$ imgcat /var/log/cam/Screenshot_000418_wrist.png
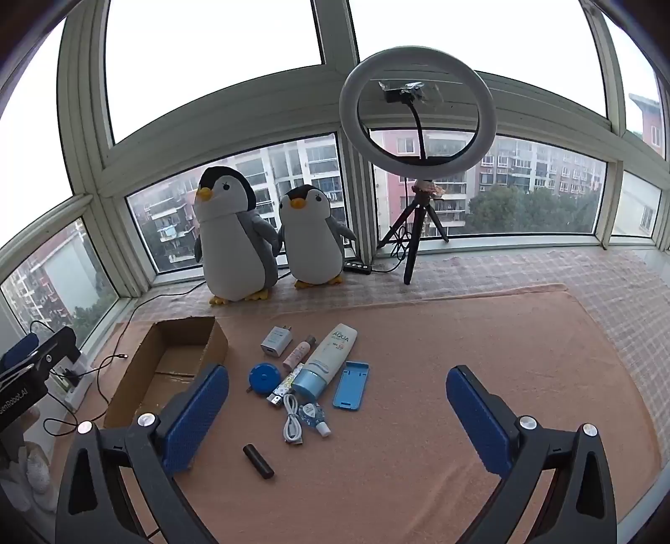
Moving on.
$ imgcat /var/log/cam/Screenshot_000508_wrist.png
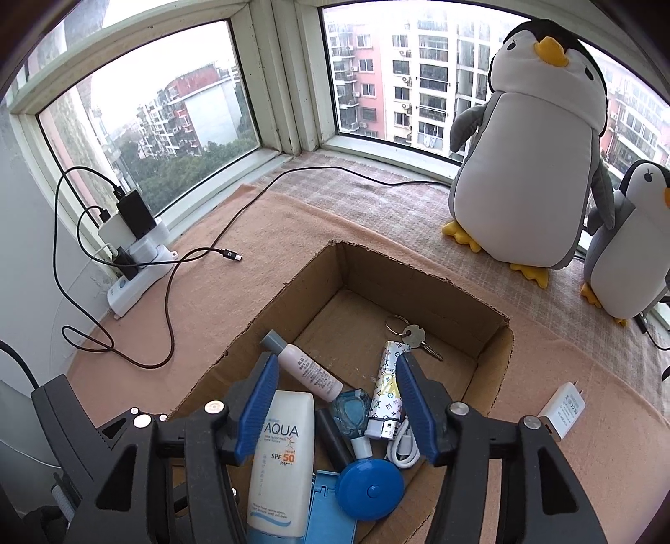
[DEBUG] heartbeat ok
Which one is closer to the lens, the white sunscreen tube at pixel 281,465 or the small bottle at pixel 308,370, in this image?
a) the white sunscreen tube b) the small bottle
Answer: a)
